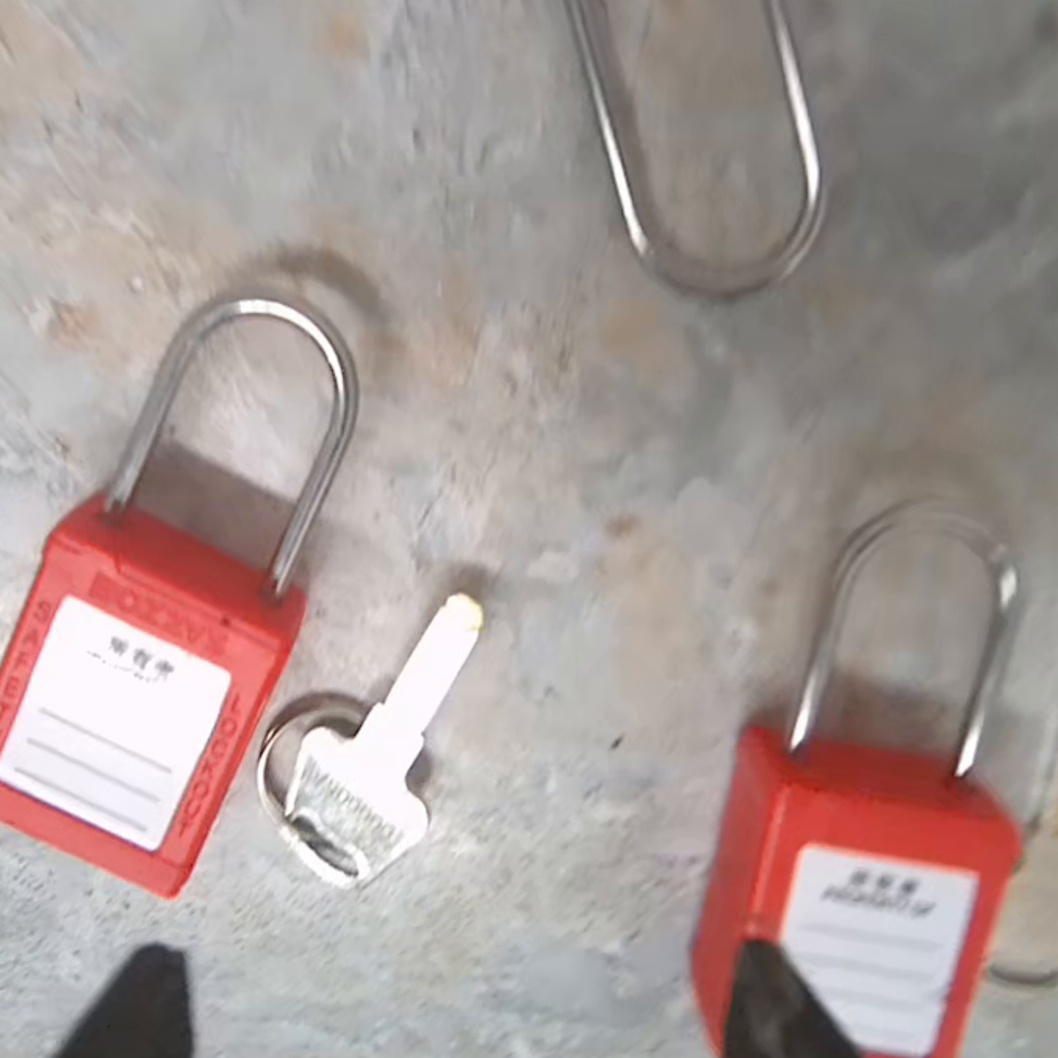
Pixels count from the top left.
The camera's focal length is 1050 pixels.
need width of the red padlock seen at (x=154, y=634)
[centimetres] 3.8 centimeters.
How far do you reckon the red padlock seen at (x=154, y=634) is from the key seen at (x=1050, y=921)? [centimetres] 16.0 centimeters.
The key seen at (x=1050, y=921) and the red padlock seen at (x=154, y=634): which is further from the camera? The key.
